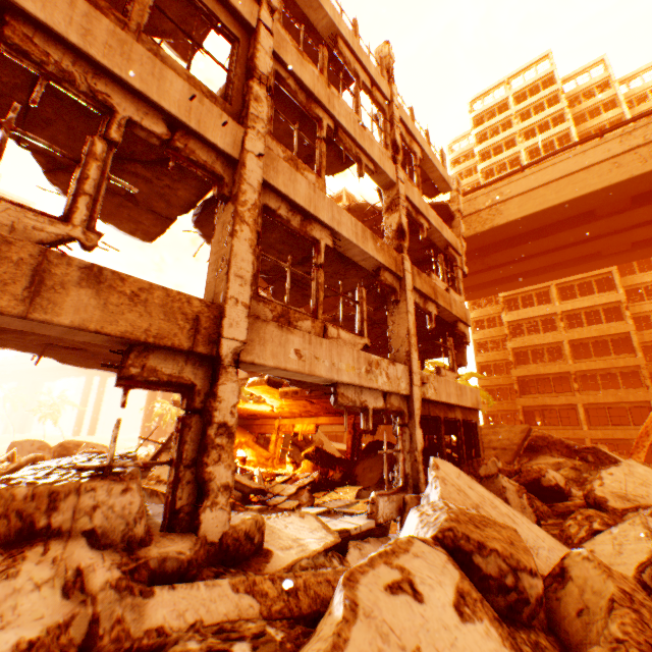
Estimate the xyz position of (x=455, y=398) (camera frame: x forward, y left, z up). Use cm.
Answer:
(961, -383, -215)

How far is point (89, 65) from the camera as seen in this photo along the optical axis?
3.63 m

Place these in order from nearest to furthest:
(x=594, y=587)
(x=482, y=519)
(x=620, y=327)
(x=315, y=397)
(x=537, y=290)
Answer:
(x=594, y=587), (x=482, y=519), (x=315, y=397), (x=620, y=327), (x=537, y=290)

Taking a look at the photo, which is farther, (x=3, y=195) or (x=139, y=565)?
(x=3, y=195)

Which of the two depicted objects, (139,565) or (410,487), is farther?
(410,487)

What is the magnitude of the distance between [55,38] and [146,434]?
2497 inches

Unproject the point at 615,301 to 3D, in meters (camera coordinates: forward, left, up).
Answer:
(30.05, -26.71, 2.30)

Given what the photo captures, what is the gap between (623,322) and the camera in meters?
29.4

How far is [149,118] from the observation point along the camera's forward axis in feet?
13.3

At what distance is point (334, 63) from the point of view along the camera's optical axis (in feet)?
31.0

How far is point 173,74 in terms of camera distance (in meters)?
4.34

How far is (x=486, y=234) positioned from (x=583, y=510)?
2012cm

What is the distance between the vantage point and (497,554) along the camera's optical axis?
3348 millimetres

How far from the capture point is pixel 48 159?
534 centimetres

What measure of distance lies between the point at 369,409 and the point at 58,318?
5.03 metres

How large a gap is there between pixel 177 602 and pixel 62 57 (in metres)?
5.38

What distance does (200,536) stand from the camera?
335 cm

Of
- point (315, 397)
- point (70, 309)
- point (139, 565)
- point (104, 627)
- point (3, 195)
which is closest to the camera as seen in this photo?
point (104, 627)

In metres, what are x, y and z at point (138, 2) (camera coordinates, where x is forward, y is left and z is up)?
(4.30, 2.48, 4.26)

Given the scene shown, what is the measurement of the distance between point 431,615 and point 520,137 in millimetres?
50896

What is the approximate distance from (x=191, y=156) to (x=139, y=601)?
4.84 meters

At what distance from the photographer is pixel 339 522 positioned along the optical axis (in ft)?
18.6

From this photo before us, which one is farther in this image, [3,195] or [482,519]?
[3,195]
